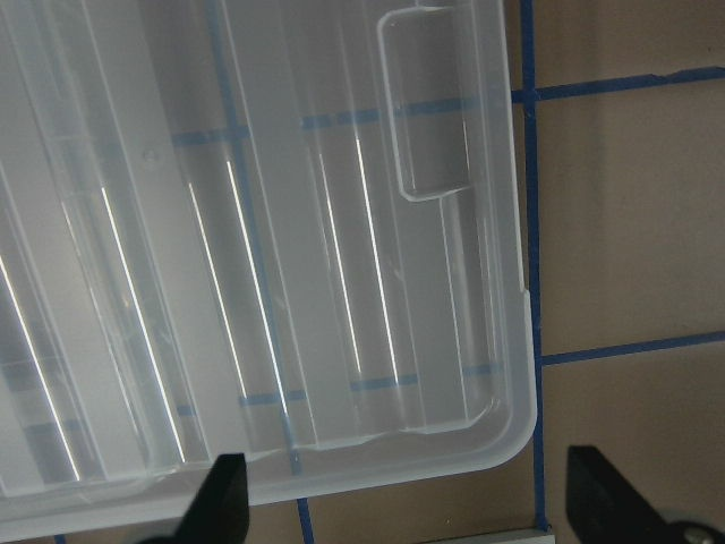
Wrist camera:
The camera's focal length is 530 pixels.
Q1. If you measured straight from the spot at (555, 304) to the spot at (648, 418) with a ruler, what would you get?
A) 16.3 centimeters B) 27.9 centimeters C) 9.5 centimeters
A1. A)

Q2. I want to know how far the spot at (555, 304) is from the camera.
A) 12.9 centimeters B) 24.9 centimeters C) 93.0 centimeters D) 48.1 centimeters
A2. D)

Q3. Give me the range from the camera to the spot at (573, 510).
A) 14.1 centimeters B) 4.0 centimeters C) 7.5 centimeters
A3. A)

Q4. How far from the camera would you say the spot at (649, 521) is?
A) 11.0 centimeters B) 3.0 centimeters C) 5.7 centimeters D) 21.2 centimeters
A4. A)

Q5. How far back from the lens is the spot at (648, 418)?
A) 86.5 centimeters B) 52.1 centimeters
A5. B)

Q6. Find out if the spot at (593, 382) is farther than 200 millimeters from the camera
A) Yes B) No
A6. A)

